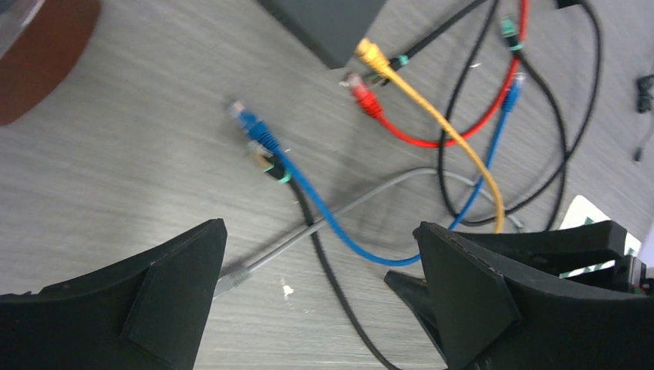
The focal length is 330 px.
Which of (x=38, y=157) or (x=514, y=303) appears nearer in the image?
(x=514, y=303)

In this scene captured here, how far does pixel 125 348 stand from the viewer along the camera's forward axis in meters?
0.076

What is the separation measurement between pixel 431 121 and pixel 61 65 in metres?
0.297

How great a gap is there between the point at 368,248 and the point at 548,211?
324 mm

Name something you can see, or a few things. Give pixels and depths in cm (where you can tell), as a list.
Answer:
- grey plug (231, 277): 26.5 cm
- blue plug (251, 122): 23.8 cm
- red plug (362, 91): 28.2 cm
- teal ring (286, 177)
- yellow plug (372, 54): 26.7 cm

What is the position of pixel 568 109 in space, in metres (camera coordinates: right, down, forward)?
(0.329, -0.105, 0.450)

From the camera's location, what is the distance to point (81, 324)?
0.062 metres

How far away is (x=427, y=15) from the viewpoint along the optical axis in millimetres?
306

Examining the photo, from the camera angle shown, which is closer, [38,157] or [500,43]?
[38,157]

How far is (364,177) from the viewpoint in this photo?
12.37 inches

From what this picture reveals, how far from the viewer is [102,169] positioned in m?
0.214

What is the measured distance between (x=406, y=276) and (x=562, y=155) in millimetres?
388

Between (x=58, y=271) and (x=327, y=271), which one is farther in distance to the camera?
(x=327, y=271)

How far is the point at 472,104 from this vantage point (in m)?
0.360

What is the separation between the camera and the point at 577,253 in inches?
7.18

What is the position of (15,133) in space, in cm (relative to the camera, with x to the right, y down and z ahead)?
(-17.9, -3.0, 19.0)

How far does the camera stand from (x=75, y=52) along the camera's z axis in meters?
0.187

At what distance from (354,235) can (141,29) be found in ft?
0.774
